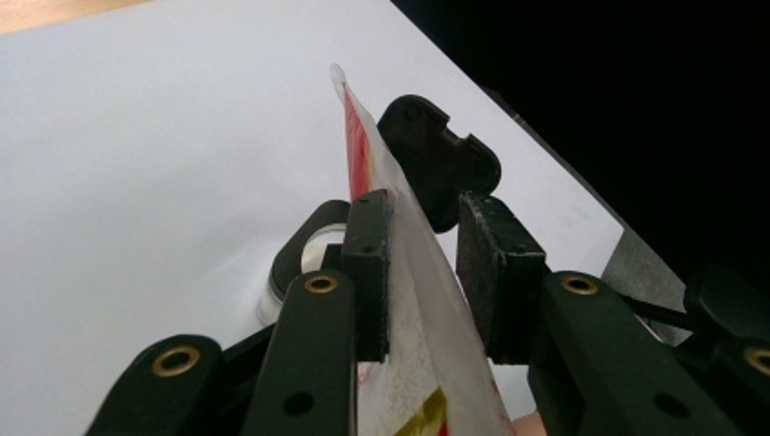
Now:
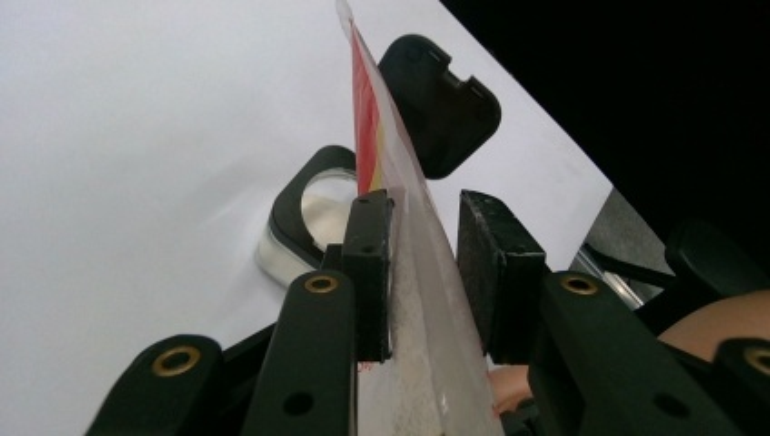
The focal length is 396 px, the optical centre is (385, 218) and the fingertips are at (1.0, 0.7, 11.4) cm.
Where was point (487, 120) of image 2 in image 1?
[487, 177]
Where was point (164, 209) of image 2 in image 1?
[167, 263]
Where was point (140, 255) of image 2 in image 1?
[142, 310]
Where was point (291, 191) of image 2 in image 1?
[291, 248]
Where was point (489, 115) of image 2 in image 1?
[489, 171]
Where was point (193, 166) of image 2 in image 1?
[197, 219]
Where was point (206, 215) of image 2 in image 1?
[208, 269]
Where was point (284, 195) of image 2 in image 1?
[284, 252]
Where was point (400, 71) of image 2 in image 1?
[399, 129]
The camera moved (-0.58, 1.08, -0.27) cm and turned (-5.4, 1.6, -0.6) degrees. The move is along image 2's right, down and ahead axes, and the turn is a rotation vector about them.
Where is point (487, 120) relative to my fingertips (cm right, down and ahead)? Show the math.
Same point in image 1: (487, 177)
Lens distortion: small
Corrected for the turn = (487, 177) rotated by (5.4, -1.6, 0.6) degrees = (477, 140)
Parallax in y = 140 − 120 = 20 px
Pixels from centre = 140 − 218 = -78 px
Depth = (focal length × move down − pixels from centre × move ahead) / parallax = (396 × 1.08 − (-78) × (-0.27)) / 20 = (427.68 − 21.06) / 20 = 406.62 / 20 = 20.3 cm
Right of the camera = (x − centre x) × depth / focal length = (487 − 385) × 20.3 / 396 = 5.2 cm
Down from the camera = (y − centre y) × depth / focal length = (120 − 218) × 20.3 / 396 = -5.0 cm
From the fingertips = (right, down, depth) − fingertips = (5.2, -5.0, 20.3) − (1.0, 0.7, 11.4) = (4.2, -5.7, 8.9) cm
Between the fingers? no
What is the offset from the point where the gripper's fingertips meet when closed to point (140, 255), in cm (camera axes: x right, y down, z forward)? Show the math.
Same point in image 1: (142, 310)
Lens distortion: small, but the parallax is too slight for a reliable depth
Estimated depth ≈ 25.4 cm
Right of the camera ≈ -15.9 cm
Down from the camera ≈ 2.4 cm
From the fingertips = (right, down, depth) − fingertips = (-15.9, 2.4, 25.4) − (1.0, 0.7, 11.4) = (-16.9, 1.7, 14.0) cm
Between the fingers? no
